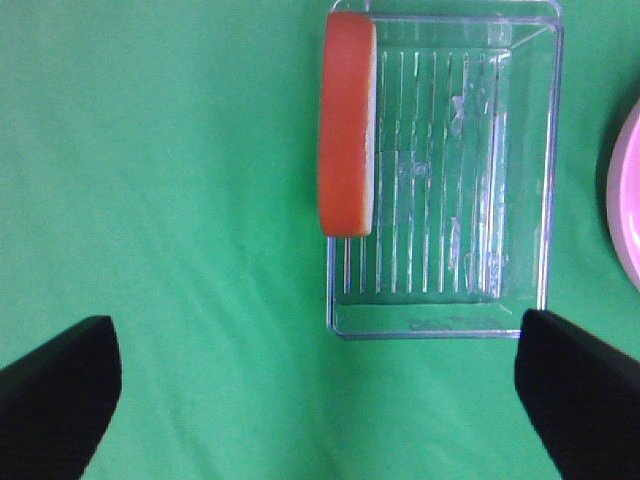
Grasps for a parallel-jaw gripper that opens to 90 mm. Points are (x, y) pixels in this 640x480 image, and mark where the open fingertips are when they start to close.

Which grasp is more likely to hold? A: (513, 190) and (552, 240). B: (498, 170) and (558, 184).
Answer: B

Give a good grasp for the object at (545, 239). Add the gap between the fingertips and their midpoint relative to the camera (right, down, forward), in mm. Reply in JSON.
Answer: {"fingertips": [[501, 210], [562, 212]], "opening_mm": 42, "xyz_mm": [144, -4, 335]}

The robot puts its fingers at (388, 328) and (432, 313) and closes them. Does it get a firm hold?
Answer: No

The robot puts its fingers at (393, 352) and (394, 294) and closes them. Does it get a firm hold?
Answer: Yes

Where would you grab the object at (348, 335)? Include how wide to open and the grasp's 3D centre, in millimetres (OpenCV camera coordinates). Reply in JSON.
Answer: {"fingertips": [[406, 343], [415, 298]], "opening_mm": 32, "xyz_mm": [62, 69, 332]}

